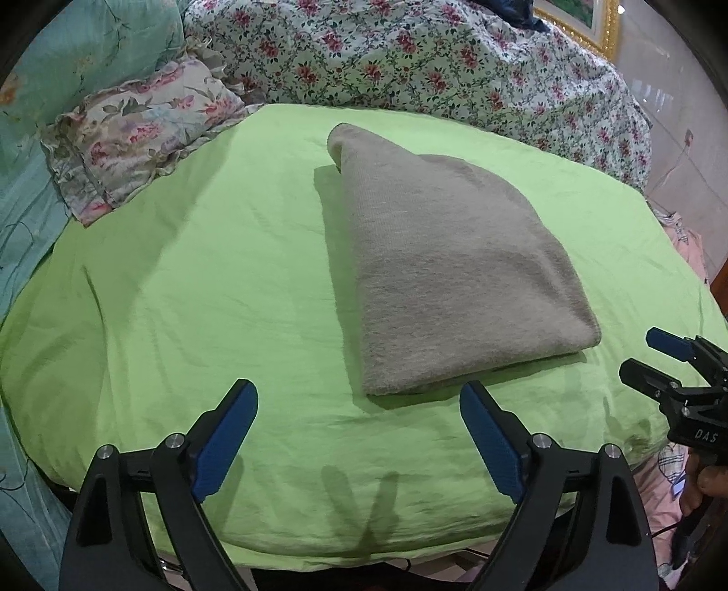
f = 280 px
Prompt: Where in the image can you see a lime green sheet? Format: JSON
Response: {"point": [205, 282]}

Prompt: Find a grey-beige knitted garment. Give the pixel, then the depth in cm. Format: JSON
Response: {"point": [446, 273], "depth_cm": 19.2}

